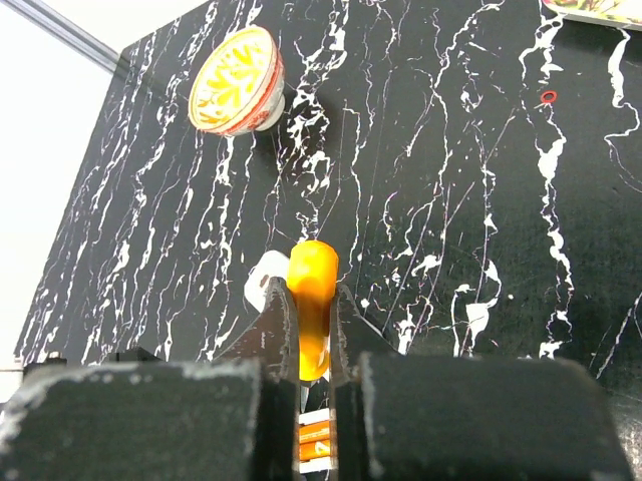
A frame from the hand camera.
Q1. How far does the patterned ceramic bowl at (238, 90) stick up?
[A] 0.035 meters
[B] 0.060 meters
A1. B

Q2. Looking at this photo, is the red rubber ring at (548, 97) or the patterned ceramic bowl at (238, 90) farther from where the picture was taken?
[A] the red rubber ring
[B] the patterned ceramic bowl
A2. B

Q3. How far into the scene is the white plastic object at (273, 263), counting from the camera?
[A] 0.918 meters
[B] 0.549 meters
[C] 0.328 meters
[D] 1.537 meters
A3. C

